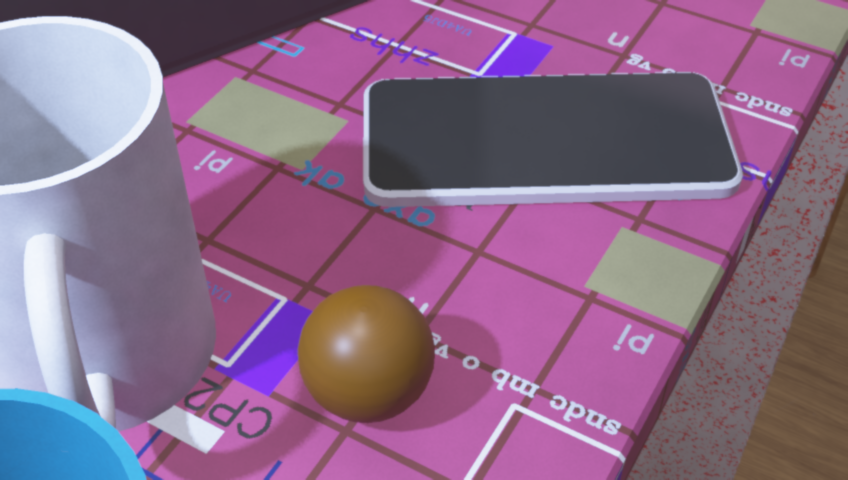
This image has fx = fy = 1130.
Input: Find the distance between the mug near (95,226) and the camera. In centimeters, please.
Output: 29.7
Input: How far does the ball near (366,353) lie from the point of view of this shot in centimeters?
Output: 33.1
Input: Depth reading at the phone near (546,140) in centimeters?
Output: 43.9
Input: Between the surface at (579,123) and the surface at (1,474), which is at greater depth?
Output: surface at (579,123)
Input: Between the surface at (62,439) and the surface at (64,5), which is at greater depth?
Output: surface at (64,5)
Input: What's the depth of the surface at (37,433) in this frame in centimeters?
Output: 23.9
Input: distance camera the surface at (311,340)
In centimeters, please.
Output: 33.9
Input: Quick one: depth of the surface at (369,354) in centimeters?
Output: 33.1
